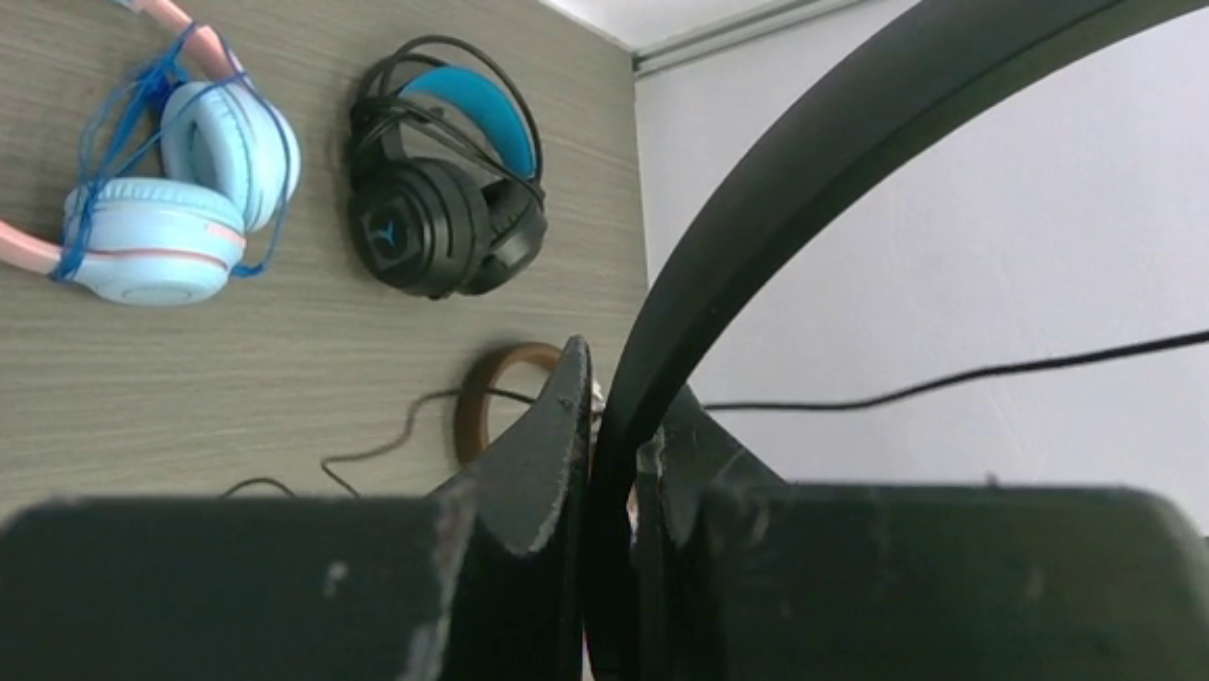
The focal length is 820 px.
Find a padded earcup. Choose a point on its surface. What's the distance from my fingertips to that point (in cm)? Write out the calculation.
Where the fingertips would meet: at (620, 357), depth ≈ 14.9 cm
Padded earcup: at (420, 230), depth ≈ 55.7 cm
Ahead = object depth − fingertip depth = 55.7 − 14.9 = 40.8 cm
Right of the fingertips ≈ -14.5 cm
Down from the fingertips ≈ -3.6 cm
Distance = √(ahead² + right² + down²) = √(40.8² + (-14.5)² + (-3.6)²) = 43.4 cm
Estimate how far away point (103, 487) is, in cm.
43.9
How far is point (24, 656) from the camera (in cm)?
2.9
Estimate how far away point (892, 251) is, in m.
0.842
